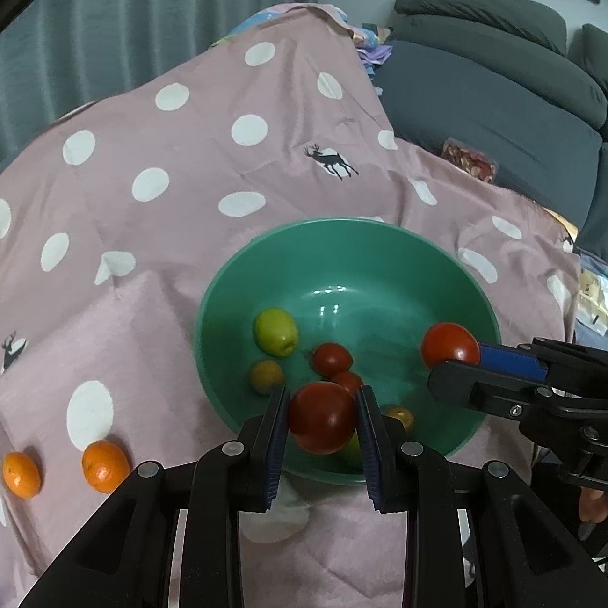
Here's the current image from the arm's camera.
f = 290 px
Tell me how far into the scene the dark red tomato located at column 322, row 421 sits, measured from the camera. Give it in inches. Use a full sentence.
The dark red tomato located at column 322, row 421 sits 4.1 in from the camera.

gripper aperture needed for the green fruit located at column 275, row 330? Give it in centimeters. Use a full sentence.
A gripper closing on the green fruit located at column 275, row 330 needs an opening of about 3.6 cm.

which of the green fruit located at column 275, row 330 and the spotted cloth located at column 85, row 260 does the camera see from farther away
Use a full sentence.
Out of the green fruit located at column 275, row 330 and the spotted cloth located at column 85, row 260, the one further from the camera is the spotted cloth.

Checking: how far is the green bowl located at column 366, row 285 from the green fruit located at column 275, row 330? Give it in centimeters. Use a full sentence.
The straight-line distance between the green bowl located at column 366, row 285 and the green fruit located at column 275, row 330 is 10.2 cm.

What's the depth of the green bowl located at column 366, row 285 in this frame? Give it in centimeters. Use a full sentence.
The green bowl located at column 366, row 285 lies at roughly 27.5 cm from the camera.

